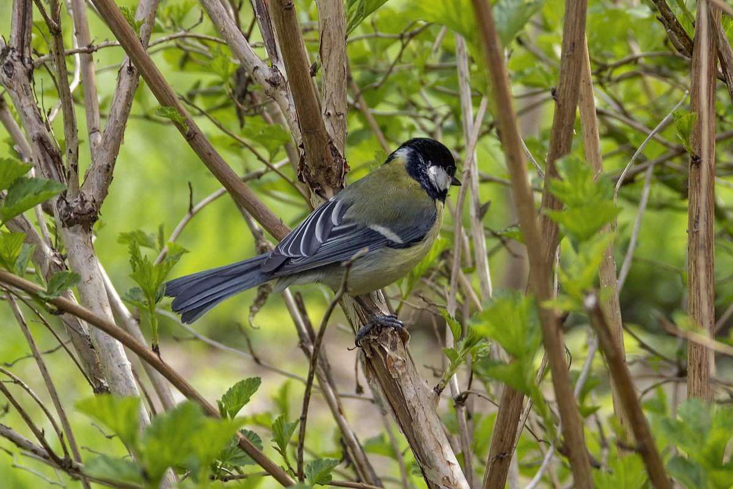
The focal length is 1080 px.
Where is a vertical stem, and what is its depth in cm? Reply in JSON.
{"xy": [608, 253], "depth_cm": 53.0}
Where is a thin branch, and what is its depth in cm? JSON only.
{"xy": [314, 362], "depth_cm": 47.4}
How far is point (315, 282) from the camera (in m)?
0.792
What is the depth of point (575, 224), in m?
0.410
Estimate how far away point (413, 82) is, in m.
0.763
